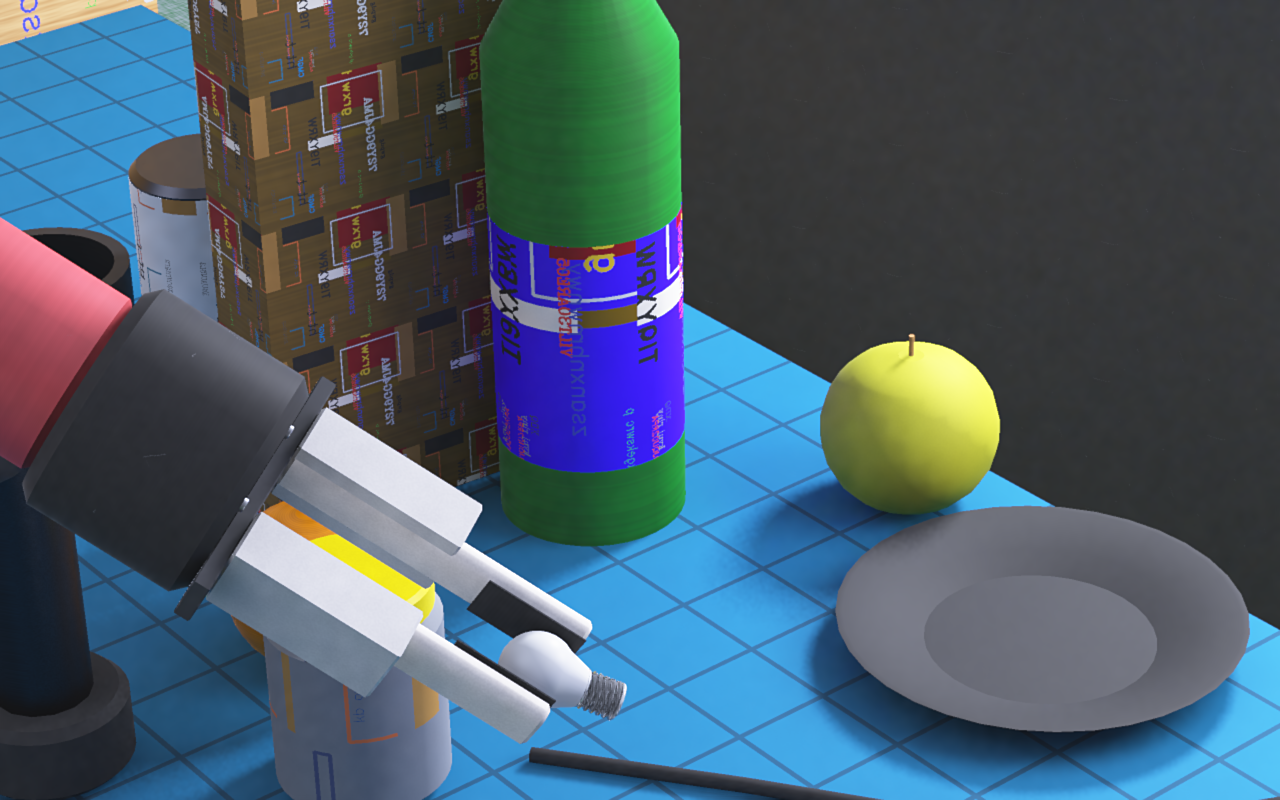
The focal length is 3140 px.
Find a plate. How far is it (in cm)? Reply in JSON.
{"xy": [1042, 618], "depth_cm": 139.0}
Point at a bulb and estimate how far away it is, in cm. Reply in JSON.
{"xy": [562, 674], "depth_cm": 103.5}
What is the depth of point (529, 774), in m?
1.303
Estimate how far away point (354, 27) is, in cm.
136.7
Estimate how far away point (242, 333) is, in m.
1.434
